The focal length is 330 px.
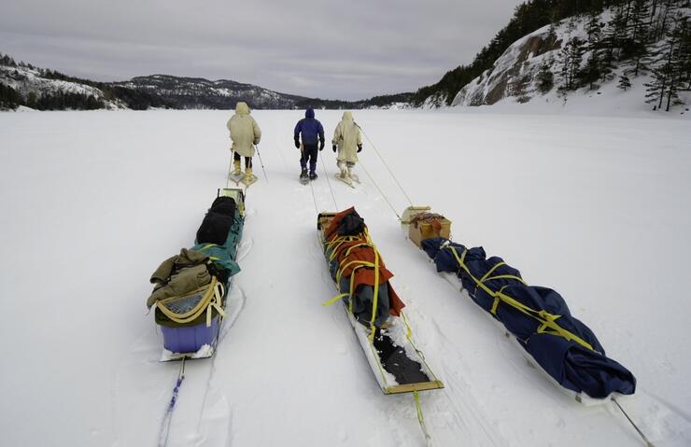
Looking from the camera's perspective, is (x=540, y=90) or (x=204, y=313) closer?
(x=204, y=313)

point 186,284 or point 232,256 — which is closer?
point 186,284

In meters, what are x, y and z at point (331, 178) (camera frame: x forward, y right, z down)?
(9.09, -0.38, -1.25)

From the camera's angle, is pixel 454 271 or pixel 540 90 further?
pixel 540 90

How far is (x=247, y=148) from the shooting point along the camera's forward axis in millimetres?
8234

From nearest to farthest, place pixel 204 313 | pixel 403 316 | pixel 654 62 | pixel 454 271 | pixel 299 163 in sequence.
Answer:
1. pixel 204 313
2. pixel 403 316
3. pixel 454 271
4. pixel 299 163
5. pixel 654 62

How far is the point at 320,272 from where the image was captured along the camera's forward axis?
4488mm

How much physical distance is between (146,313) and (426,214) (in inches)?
160

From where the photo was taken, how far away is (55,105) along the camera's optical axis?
70.1 metres

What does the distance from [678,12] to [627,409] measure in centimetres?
5150

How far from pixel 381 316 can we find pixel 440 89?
79.5 m

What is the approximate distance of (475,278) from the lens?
377 centimetres

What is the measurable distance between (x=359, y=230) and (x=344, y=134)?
473 centimetres

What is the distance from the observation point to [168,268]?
10.4 feet

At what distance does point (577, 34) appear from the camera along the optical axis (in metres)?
41.5

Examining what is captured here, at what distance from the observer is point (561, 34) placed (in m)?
42.5

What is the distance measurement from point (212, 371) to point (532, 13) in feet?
231

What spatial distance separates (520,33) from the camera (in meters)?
54.7

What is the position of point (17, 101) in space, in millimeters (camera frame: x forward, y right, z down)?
(59156, -59683, -22243)

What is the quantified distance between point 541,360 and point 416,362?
3.53 ft

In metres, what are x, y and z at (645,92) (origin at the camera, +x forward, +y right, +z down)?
(29.14, 26.89, -11.71)

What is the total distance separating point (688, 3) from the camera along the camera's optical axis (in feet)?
116

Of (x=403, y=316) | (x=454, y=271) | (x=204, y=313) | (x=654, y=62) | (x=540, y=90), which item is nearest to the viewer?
(x=204, y=313)
